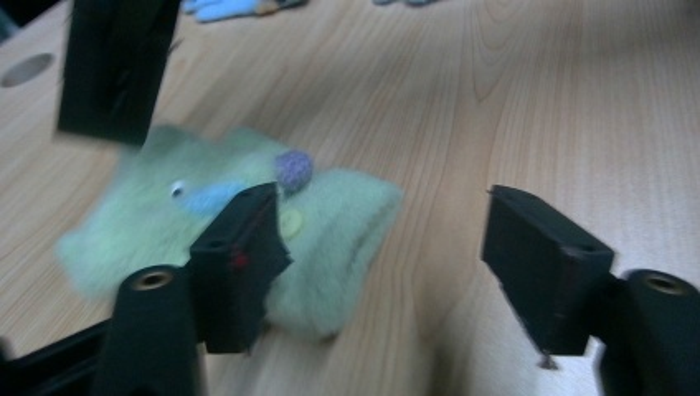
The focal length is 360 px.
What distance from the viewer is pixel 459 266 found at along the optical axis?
0.141m

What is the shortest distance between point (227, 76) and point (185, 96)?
3.1 centimetres

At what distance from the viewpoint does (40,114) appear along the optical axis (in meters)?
0.272

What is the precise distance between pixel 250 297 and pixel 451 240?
0.095 m

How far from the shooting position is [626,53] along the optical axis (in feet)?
0.633

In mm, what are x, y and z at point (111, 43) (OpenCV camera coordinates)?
(-71, -46, 106)

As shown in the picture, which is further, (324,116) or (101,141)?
(324,116)

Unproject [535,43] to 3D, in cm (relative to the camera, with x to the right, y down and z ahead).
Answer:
(11.0, -9.2, 21.2)

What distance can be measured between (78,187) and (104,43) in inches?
5.71

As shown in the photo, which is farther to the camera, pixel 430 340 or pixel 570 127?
pixel 570 127

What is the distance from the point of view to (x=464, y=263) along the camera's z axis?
14.2 cm

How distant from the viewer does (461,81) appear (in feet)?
0.669

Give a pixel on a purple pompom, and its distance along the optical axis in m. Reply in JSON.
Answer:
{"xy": [294, 169], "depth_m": 0.164}

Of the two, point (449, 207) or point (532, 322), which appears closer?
point (532, 322)

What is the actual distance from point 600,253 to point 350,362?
91 mm

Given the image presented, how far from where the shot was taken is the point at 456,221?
15.3 centimetres

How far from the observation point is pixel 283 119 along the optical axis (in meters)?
0.213

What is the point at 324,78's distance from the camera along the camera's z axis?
0.230 metres
